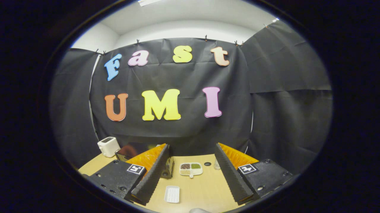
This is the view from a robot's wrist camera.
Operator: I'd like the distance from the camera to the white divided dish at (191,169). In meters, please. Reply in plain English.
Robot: About 0.518 m.
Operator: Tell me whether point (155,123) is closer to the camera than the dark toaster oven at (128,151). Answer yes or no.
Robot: No.
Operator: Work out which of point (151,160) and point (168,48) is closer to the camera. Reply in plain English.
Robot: Going with point (151,160).
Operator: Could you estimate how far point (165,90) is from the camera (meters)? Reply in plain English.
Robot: It's about 0.801 m away.
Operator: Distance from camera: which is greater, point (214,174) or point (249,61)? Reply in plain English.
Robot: Point (249,61), it's more distant.
